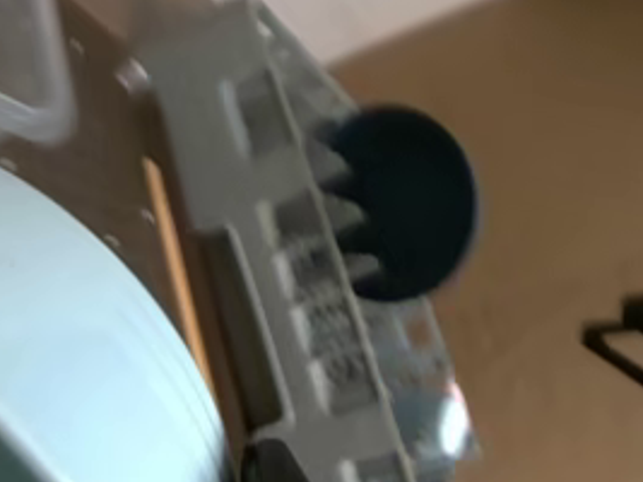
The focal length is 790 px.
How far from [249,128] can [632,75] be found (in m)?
0.717

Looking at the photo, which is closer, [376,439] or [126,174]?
[126,174]

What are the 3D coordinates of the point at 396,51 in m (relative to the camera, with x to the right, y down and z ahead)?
(0.109, -0.285, 1.185)

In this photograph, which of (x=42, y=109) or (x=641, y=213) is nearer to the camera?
(x=42, y=109)

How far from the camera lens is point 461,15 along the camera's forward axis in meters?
1.161

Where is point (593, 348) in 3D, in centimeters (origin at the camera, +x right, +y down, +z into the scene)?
(18.3, 7.2, 56.3)

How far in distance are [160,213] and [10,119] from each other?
321mm

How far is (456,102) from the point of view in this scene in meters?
1.155

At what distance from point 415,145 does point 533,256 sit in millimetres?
388

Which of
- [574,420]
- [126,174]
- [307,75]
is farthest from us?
[574,420]

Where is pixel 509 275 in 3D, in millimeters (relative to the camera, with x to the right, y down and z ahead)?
(254, 46, 1116)

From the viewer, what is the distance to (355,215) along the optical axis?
802 millimetres

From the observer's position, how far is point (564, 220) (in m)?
1.105

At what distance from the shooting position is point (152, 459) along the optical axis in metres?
0.073

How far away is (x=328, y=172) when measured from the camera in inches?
31.33

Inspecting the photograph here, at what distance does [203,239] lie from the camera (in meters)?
0.573

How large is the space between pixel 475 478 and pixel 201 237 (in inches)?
27.00

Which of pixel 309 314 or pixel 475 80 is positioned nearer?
pixel 309 314

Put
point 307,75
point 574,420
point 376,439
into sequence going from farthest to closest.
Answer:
point 574,420, point 307,75, point 376,439

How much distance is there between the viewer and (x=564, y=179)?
1108mm

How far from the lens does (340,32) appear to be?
1.100 m

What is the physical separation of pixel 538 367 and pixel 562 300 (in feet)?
0.315

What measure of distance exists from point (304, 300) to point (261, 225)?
6.2cm
